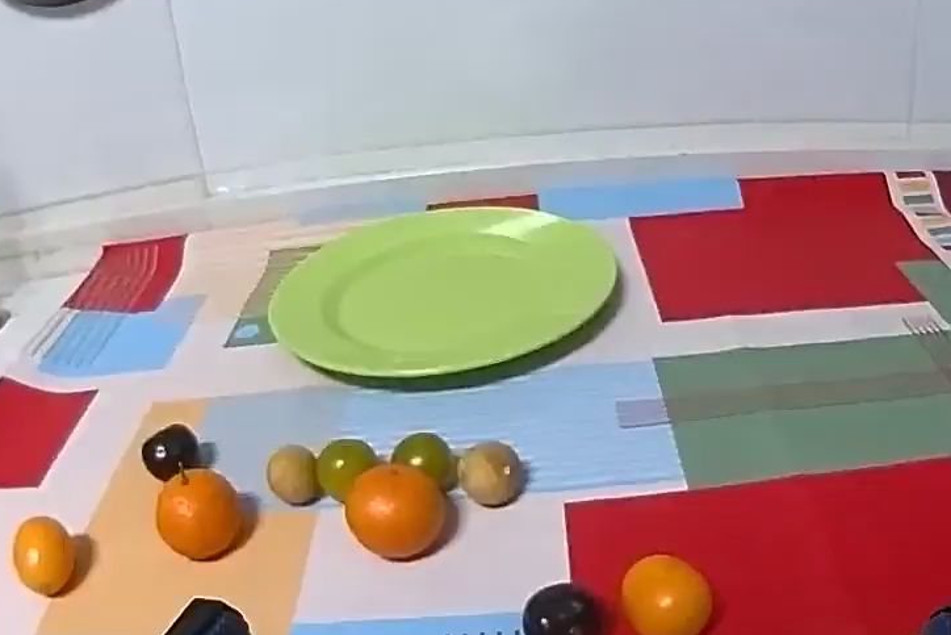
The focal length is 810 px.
would the small orange at (393, 506) travel farther from the camera or closer to it on its way to the green plate at (452, 287)?
Farther.

To reach the small orange at (393, 506), which vertical direction in the picture must the green plate at (452, 287) travel?
Down.

Does the width of the small orange at (393, 506) fall short of 0.08m? Reply YES or NO.
YES.

